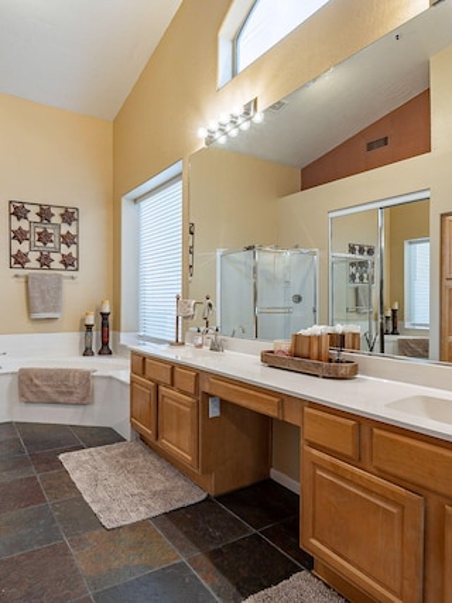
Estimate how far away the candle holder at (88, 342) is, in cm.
439.5
